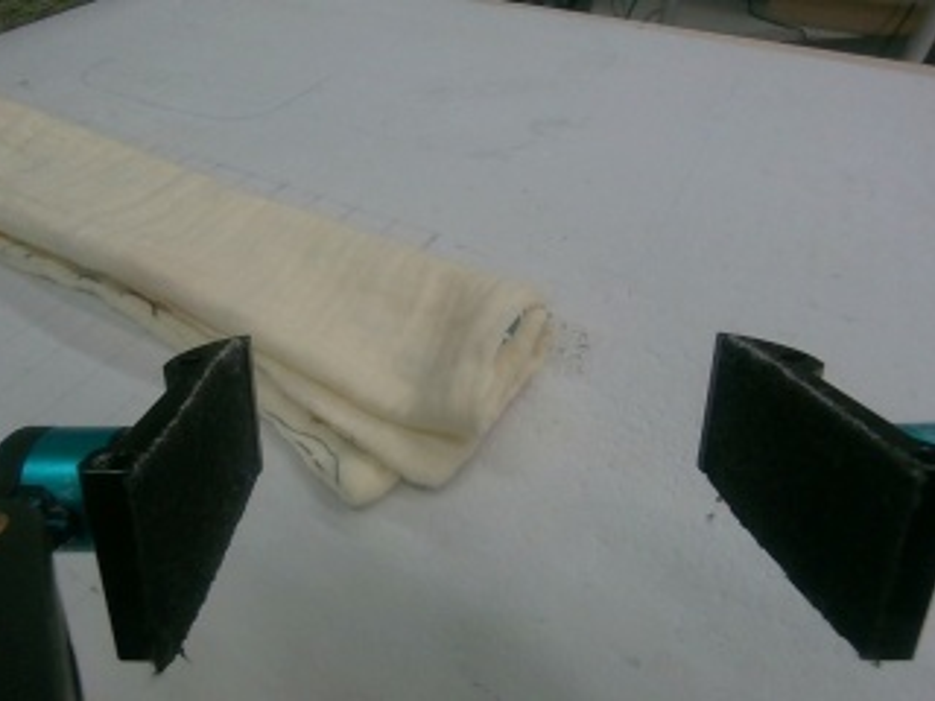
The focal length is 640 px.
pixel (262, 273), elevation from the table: 20 millimetres
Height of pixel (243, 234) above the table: 20 millimetres
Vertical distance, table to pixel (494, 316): 27 millimetres
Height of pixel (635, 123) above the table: 0 millimetres
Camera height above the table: 146 millimetres
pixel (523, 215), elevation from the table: 0 millimetres
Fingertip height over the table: 61 millimetres
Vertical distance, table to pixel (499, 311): 28 millimetres
